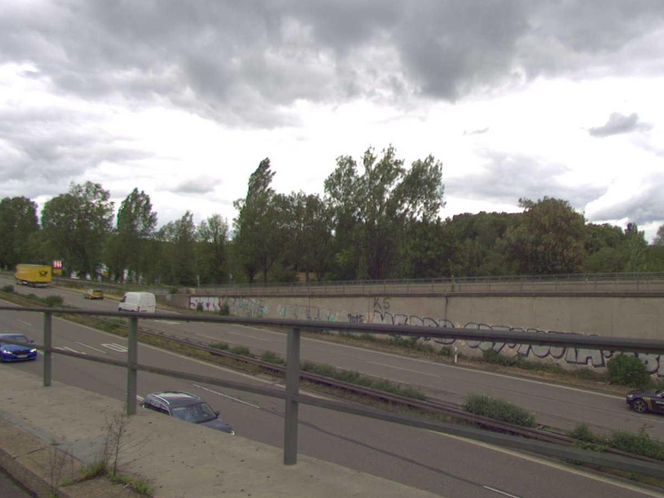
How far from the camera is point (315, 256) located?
70.1 m

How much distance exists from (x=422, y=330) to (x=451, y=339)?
2.74 m

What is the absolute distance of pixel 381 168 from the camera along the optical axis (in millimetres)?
63084

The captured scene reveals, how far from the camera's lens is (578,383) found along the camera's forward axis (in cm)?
3061

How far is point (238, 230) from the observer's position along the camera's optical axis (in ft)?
238

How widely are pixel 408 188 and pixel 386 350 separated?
25501 mm

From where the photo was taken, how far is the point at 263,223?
67.5 meters

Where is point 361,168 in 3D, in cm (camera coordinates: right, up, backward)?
(383, 980, -6892)

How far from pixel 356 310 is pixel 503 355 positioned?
14.6m

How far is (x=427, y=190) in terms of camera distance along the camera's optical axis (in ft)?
213

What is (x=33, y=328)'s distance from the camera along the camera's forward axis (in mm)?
50734

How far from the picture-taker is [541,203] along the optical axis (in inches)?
1858

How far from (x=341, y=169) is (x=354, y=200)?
499 centimetres

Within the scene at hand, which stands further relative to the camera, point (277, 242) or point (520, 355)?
point (277, 242)

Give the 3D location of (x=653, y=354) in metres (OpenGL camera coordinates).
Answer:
(18.35, -5.86, -29.45)

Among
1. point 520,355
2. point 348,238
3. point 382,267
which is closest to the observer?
point 520,355

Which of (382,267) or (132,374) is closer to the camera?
(132,374)

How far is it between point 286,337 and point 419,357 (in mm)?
14715

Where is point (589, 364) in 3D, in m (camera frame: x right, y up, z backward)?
(15.87, -6.89, -32.09)

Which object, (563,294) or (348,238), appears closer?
(563,294)

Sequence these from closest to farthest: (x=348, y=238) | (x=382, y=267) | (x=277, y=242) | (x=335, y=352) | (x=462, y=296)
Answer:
(x=462, y=296), (x=335, y=352), (x=277, y=242), (x=348, y=238), (x=382, y=267)

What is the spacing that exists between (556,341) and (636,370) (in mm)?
5321

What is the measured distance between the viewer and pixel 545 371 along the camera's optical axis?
33815 mm
